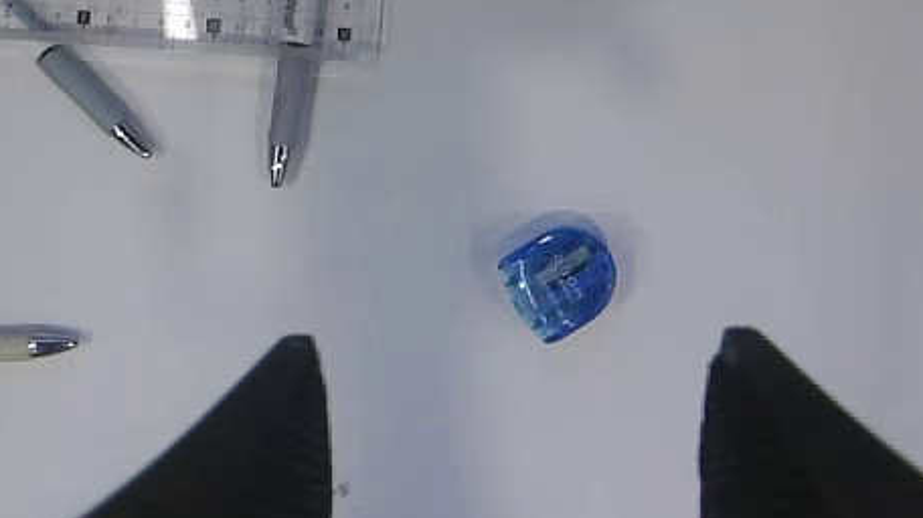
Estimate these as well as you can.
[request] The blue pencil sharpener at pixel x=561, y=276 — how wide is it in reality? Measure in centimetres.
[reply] 4.0 centimetres
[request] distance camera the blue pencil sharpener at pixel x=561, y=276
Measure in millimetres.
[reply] 363 millimetres
